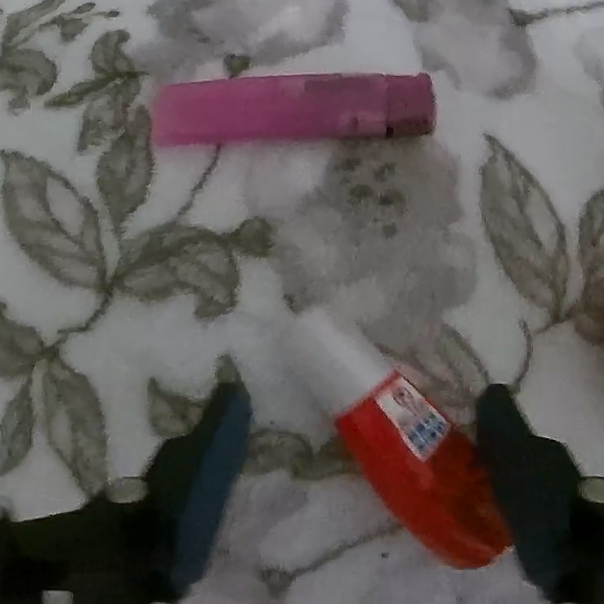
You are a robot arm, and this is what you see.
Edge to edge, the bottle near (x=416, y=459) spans 0.02 m.
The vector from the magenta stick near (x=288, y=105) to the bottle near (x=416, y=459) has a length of 0.10 m.
